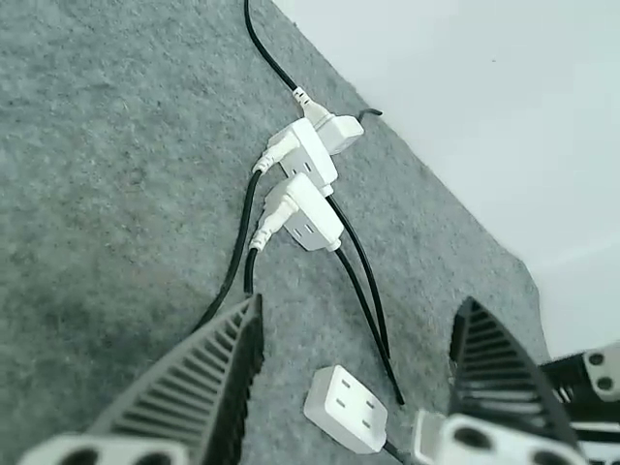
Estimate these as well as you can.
What's the camera's distance to the surface at (85, 292)?
=> It's about 0.178 m away.
Distance of the surface at (194, 319) from the lens?
=> The camera is 0.213 m from the surface at (194, 319).
From the camera, how far is the surface at (403, 111)?
=> Approximately 0.510 m.
Can you tell me which is farther away, the surface at (590, 92) or the surface at (151, 77)?
=> The surface at (590, 92) is the more distant one.
